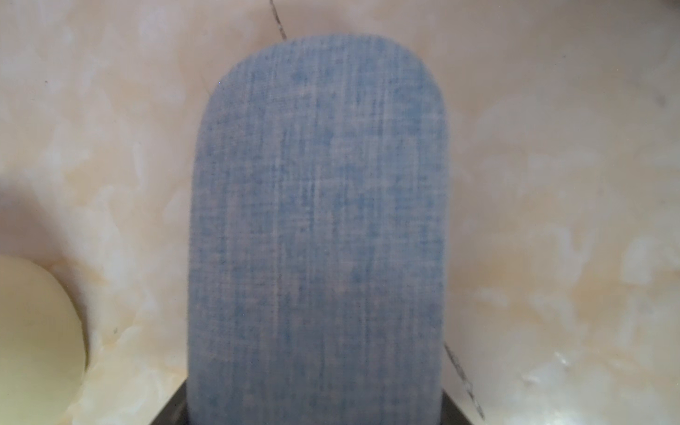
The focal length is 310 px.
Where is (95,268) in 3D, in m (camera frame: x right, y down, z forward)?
(-0.095, 0.020, 0.109)

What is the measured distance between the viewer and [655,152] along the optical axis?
9.8 cm

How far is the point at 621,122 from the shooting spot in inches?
3.86

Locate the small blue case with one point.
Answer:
(316, 235)

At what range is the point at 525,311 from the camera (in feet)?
0.33

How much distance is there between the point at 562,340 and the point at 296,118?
96mm

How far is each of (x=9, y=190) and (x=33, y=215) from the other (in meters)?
0.02

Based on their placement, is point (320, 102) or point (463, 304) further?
point (463, 304)

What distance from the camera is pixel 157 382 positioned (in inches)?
4.26

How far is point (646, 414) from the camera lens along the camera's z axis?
0.10 metres

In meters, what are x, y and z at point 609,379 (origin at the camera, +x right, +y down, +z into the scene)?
(0.076, 0.045, 0.099)

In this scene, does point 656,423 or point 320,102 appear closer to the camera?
point 320,102

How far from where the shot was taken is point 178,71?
0.351ft

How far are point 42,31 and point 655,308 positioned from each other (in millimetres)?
224

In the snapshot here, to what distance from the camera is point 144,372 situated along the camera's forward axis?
10.8 centimetres

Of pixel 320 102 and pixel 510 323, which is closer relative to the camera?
pixel 320 102

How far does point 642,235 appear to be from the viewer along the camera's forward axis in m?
0.10

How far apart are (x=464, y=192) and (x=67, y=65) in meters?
0.15
